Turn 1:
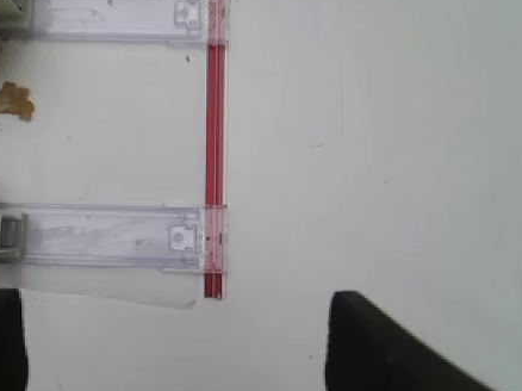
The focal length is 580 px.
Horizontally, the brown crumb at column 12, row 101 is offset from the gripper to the left.
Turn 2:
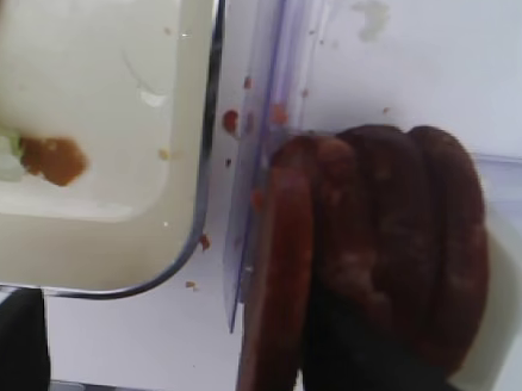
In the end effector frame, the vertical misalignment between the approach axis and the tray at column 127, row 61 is 0.046 m up.
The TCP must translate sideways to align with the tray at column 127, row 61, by 0.013 m to the left.
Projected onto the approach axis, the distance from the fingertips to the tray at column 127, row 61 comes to 0.057 m.
